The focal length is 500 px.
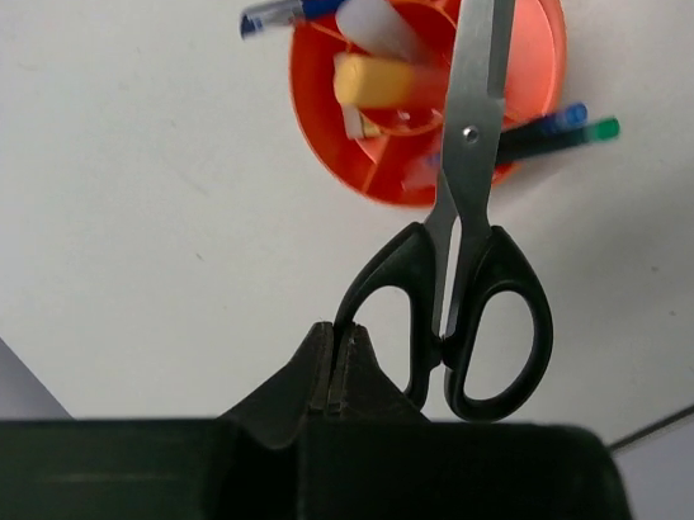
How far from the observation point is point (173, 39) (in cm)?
41.9

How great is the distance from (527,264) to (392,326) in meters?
0.29

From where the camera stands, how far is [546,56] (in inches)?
11.81

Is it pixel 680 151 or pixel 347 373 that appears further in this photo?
pixel 680 151

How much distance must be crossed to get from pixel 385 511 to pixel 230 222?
0.44m

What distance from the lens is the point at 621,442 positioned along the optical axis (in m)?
0.38

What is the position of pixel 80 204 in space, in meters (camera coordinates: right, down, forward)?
(-0.269, -0.056, 0.510)

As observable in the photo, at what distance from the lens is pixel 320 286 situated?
436 mm

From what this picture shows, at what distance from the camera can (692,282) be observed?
330 mm

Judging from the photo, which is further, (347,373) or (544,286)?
(544,286)

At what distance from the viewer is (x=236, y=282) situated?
1.532 feet

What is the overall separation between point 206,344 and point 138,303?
86 millimetres

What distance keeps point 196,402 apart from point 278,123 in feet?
1.02

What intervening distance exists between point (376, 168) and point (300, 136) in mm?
134

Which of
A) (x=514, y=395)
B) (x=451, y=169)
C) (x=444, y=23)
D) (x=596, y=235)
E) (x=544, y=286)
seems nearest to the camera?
(x=451, y=169)

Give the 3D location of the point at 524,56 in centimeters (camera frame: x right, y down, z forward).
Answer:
(11.1, -12.7, 31.1)

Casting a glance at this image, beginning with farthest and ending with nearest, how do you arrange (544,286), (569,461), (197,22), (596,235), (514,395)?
(197,22) → (544,286) → (596,235) → (514,395) → (569,461)

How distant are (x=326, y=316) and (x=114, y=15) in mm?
314

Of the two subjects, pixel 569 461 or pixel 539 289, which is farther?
pixel 539 289

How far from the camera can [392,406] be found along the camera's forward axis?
0.274ft

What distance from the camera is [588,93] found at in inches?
12.69

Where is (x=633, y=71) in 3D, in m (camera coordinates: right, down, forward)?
(0.180, -0.118, 0.310)

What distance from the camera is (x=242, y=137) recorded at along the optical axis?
1.382ft
